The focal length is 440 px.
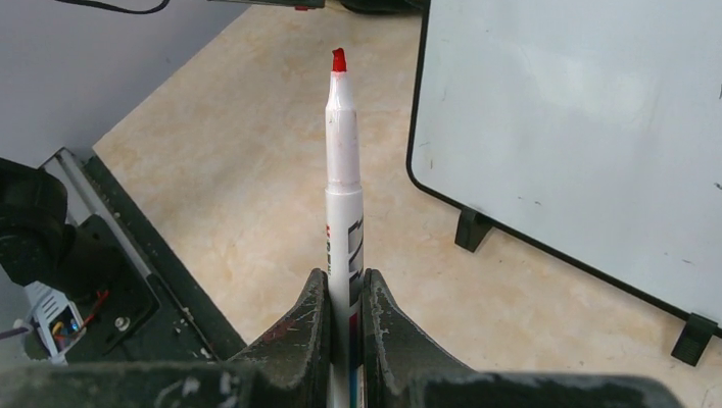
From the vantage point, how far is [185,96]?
0.64m

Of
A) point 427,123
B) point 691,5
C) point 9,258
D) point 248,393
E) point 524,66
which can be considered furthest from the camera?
point 9,258

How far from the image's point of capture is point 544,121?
0.28 meters

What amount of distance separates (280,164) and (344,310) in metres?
0.41

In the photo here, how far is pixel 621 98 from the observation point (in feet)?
0.80

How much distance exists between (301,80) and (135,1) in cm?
30.7

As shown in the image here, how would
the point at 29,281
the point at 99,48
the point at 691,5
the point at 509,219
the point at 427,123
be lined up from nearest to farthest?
the point at 691,5 < the point at 509,219 < the point at 427,123 < the point at 29,281 < the point at 99,48

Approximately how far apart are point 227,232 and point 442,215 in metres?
0.23

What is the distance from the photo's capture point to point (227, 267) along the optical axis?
1.428 feet

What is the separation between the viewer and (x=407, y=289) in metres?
0.35

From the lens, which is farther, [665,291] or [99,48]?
[99,48]

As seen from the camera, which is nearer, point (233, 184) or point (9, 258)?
point (9, 258)

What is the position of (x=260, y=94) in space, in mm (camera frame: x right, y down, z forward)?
(-130, -142, 579)

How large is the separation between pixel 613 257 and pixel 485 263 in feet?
0.31

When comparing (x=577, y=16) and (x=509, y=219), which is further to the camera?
(x=509, y=219)

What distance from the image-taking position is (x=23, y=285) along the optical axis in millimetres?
400

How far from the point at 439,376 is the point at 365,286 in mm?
87

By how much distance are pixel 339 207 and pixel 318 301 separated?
0.02 meters

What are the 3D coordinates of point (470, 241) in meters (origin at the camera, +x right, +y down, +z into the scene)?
(0.084, 0.029, 0.338)

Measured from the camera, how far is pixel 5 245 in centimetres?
36.7

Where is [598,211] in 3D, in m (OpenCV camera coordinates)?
(0.147, 0.005, 0.271)

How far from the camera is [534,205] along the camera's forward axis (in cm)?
30.3

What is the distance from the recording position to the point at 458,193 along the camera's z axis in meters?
0.35
